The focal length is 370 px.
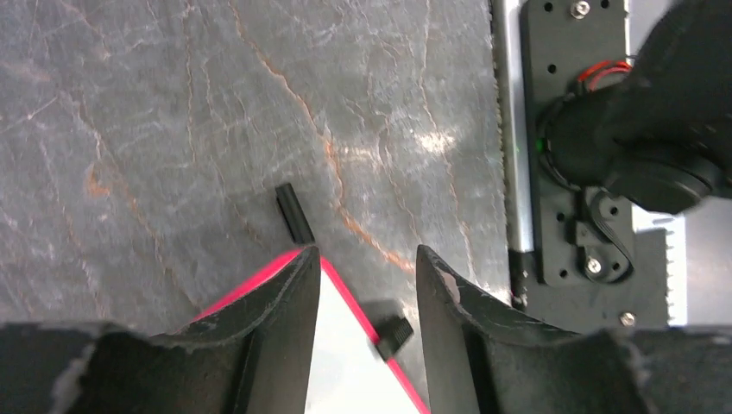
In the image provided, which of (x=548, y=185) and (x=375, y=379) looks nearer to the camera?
(x=375, y=379)

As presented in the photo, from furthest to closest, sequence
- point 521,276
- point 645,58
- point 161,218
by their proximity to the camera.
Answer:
point 521,276, point 161,218, point 645,58

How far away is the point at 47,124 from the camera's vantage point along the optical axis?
0.746 ft

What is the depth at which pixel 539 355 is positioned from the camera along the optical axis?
42 mm

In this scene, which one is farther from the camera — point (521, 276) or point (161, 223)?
point (521, 276)

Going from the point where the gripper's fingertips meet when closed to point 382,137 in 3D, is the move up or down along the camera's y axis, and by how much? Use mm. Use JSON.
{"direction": "up", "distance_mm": 66}

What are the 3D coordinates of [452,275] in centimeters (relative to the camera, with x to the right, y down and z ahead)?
(2.4, 2.0, 11.0)

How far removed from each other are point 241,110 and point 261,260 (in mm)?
98

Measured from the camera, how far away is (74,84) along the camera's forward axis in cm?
22.7

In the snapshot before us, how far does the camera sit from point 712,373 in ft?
0.10

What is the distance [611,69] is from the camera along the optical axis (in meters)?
0.25

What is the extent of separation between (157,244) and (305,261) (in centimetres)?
16.4

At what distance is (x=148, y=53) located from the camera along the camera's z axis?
0.23 meters

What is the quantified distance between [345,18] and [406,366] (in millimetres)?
240

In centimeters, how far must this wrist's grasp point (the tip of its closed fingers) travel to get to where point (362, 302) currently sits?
11.7

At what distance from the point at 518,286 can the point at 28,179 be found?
0.33 meters

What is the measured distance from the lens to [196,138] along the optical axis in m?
0.24

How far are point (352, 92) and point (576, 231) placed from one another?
0.588ft

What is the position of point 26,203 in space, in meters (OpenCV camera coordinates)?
(-0.215, -0.003, 0.230)

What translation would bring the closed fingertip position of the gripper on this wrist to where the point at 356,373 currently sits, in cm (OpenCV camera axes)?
(-0.7, 7.7, 6.6)

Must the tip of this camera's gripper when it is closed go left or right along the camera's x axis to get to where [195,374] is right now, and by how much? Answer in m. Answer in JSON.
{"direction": "left", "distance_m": 0.020}

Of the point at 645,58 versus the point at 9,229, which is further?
the point at 9,229

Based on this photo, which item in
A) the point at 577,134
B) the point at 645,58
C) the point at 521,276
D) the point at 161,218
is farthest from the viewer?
the point at 521,276

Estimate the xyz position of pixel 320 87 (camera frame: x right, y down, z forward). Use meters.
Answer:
(-0.033, -0.079, 0.243)

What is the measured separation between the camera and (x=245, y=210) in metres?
0.24

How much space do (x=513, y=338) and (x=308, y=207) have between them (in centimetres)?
19.6

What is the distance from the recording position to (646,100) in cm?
14.3
